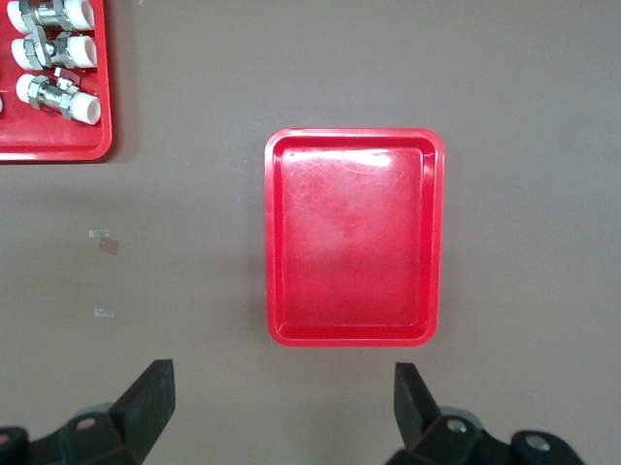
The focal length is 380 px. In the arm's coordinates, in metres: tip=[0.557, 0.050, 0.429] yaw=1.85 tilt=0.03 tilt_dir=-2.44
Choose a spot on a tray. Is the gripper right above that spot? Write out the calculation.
Tray: pixel (354, 194)
Going straight down, the gripper lands at: (307, 248)
Gap right in the picture ≈ 0.073 m
Gap up in the picture ≈ 0.084 m
Picture right, in the arm's axes = (cos(yaw), sin(yaw)) = (cos(1.85), sin(1.85)) = (-0.276, 0.961)
Picture up, in the arm's axes = (-sin(yaw), cos(yaw)) = (-0.961, -0.276)
Move = gap right × picture right + gap up × picture up = 0.073 × (-0.276, 0.961) + 0.084 × (-0.961, -0.276) = (-0.101, 0.047) m
Target = tip + move = (0.557, 0.050) + (-0.101, 0.047) = (0.456, 0.097) m
Length of the move = √((-0.101)² + 0.047²) = 0.111 m
Lined up (within 0.02 m)? 0.111 ≥ 0.02, so no
